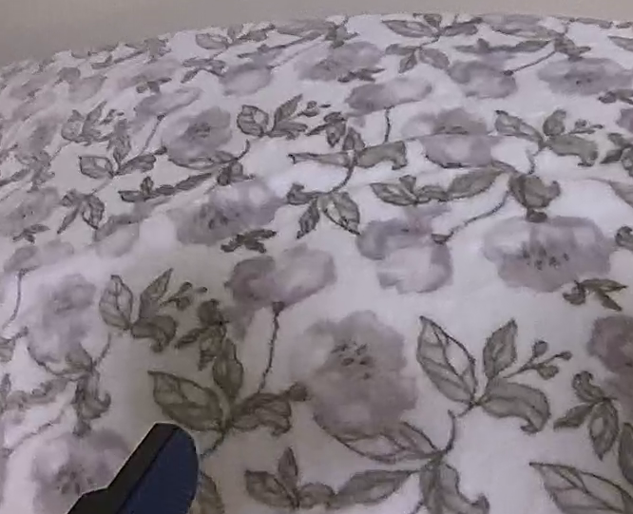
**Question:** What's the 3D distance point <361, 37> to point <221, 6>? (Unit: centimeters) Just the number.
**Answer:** 19.4

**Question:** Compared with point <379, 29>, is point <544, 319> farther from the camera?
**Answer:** no

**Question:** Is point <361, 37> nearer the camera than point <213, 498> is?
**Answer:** no

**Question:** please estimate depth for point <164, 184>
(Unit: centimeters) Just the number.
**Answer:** 44.2

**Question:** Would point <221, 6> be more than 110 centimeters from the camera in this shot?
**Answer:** no

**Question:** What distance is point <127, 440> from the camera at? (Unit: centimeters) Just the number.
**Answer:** 30.0

